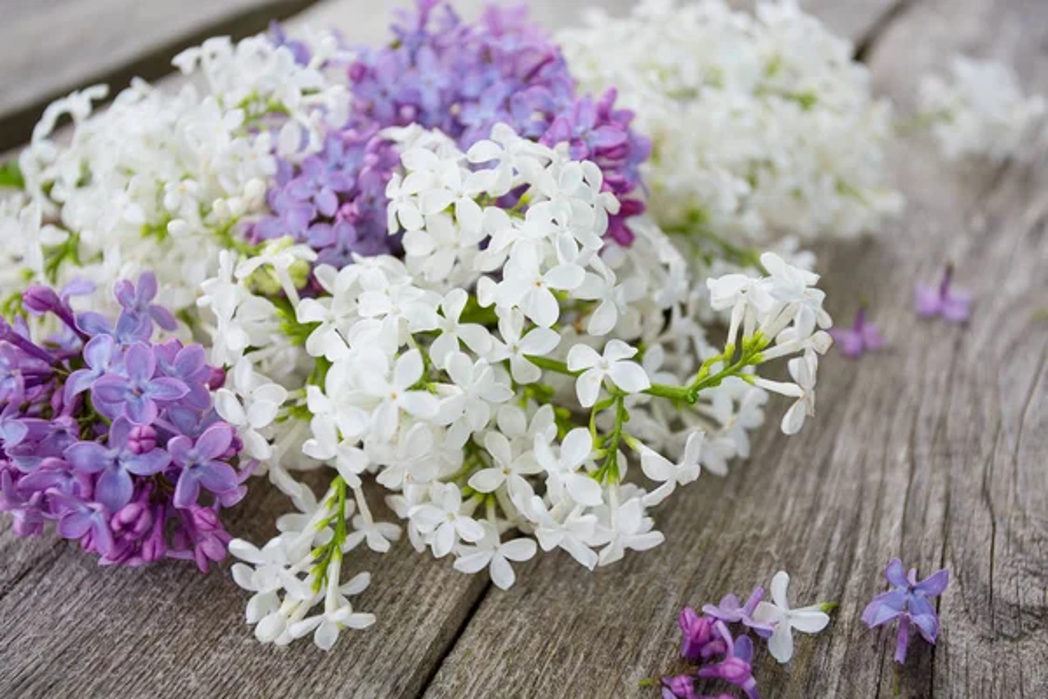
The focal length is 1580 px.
### How much distance separates the camera from the four-petaled flower seen at (116, 463)?
0.289 m

### Tell me the distance between the small purple floret seen at (907, 605) and the four-petaled flower seen at (116, 463).
0.154 m

### is the green flower stem seen at (678, 390) behind point (886, 465) depth-wise
No

### what is distance of the green stem seen at (336, 539) to the camera
0.299 m

### Looking at this photo, what's the depth of the small purple floret seen at (907, 605)?
0.311 m

### Work out how far the white lilac flower seen at (493, 374) is from the camera's viewpoint.
0.298 m

